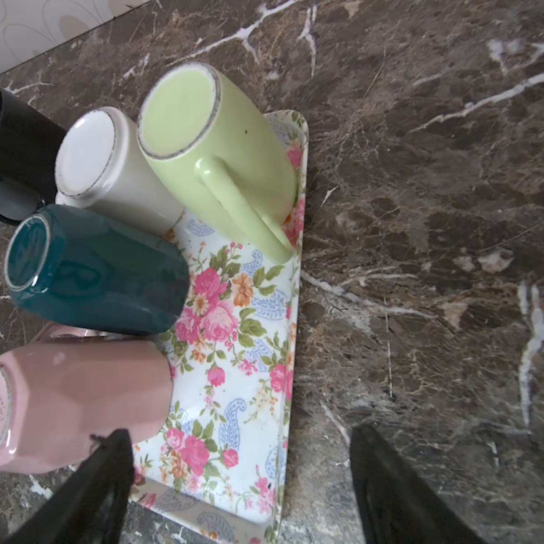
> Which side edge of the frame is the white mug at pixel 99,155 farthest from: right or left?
right
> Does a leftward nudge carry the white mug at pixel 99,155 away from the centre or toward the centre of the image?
away from the centre
